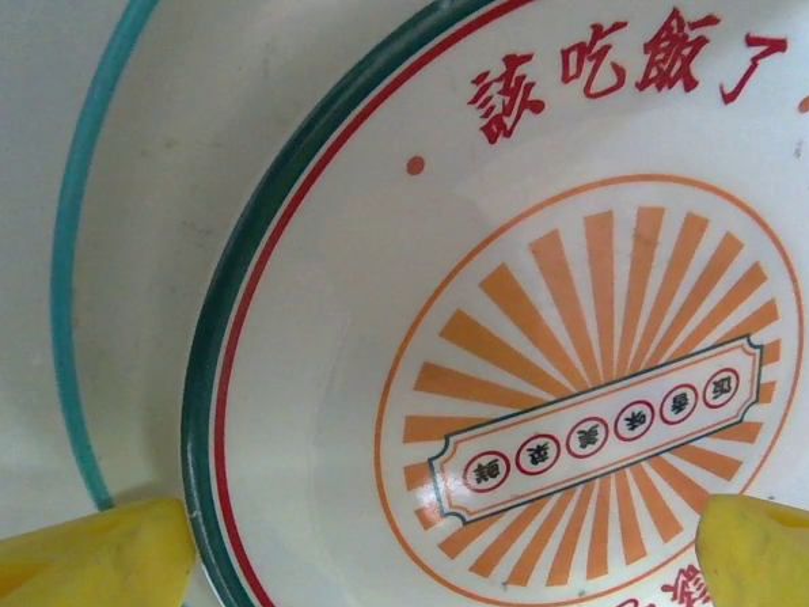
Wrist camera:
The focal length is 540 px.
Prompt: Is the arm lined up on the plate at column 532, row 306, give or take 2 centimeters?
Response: no

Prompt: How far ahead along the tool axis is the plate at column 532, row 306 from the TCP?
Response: 29 millimeters

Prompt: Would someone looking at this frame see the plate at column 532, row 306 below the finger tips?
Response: no

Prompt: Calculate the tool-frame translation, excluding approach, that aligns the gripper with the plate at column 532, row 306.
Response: right by 18 millimeters, then up by 29 millimeters

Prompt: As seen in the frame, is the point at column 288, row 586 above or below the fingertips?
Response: below

